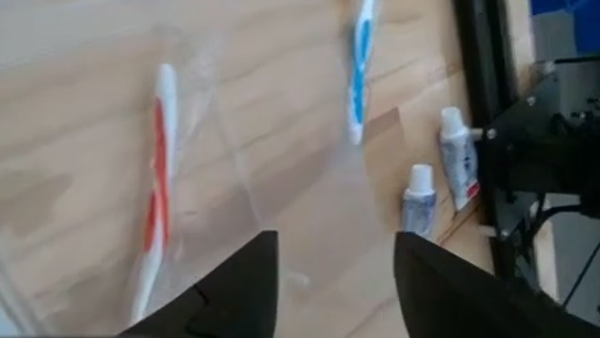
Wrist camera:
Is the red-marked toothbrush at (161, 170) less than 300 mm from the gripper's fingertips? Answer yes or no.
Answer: yes
